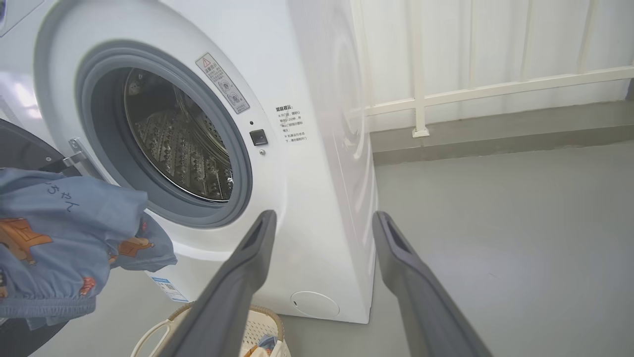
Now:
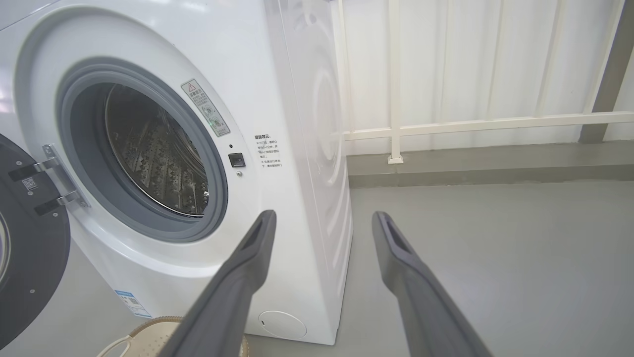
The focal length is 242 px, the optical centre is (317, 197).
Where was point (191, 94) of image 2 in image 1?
[206, 70]
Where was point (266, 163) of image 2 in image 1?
[290, 138]
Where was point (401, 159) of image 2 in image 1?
[427, 132]
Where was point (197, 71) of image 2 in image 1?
[212, 43]
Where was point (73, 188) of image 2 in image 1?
[102, 180]
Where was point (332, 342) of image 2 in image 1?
[365, 320]
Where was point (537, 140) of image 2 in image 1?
[578, 100]
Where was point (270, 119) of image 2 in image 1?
[291, 89]
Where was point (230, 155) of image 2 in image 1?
[251, 133]
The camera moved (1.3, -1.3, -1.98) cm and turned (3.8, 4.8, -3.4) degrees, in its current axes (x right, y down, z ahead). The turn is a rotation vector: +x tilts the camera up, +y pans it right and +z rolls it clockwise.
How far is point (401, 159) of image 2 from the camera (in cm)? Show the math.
Same point in image 1: (427, 132)
Lens distortion: small
Corrected for the turn = (427, 132) rotated by (-3.8, -4.8, 3.4) degrees = (405, 157)
Parallax in x = 405 - 401 = 4 px, too small to triangulate
Estimated depth ≈ 122.5 cm
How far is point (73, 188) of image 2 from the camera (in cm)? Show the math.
Same point in image 1: (102, 180)
Lens distortion: too large to triangulate
Estimated depth ≈ 48.0 cm
